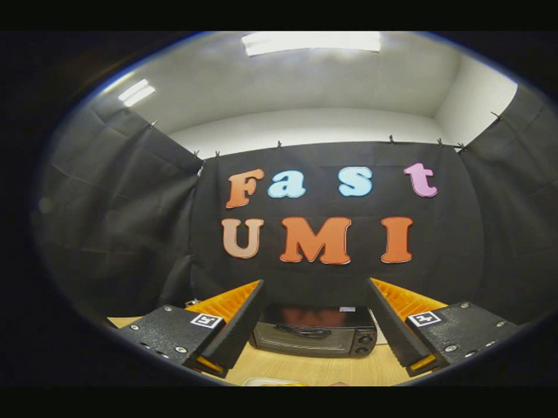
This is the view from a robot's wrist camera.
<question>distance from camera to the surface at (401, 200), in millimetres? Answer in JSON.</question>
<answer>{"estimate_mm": 874}</answer>
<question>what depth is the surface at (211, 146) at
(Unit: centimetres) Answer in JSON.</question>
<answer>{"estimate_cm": 231.3}</answer>
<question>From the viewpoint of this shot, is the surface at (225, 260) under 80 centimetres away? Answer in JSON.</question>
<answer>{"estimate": false}</answer>
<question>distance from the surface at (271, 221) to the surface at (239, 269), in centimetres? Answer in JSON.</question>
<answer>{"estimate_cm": 38.4}</answer>
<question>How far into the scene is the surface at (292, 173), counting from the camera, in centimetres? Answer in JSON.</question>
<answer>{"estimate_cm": 114.7}</answer>
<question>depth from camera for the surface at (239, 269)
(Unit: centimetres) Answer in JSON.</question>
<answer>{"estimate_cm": 107.6}</answer>
